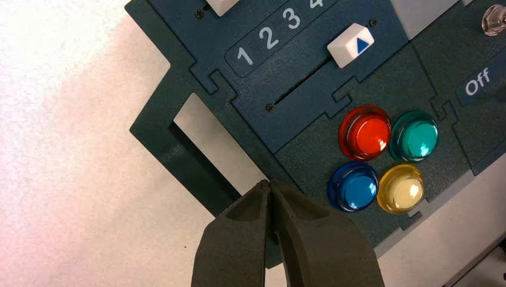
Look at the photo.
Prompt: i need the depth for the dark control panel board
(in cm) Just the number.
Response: 13.2

